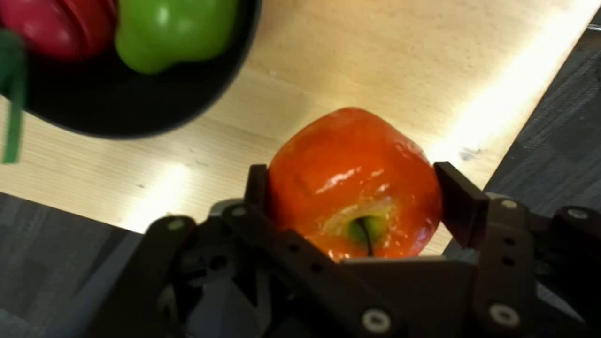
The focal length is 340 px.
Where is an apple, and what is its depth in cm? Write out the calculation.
Location: (347, 160)
Endpoints: (282, 145), (433, 232)
Size in pixels = √((433 − 282)² + (232 − 145)²) = 174 px
Real size ≈ 7.4 cm
Depth = focal length × real size / size in pixels = 340 × 7.4 / 174 = 14.5 cm
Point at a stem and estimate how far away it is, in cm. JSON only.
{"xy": [366, 234], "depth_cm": 14.0}
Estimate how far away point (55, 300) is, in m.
1.37
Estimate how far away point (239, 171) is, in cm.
27.4
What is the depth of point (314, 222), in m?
0.13
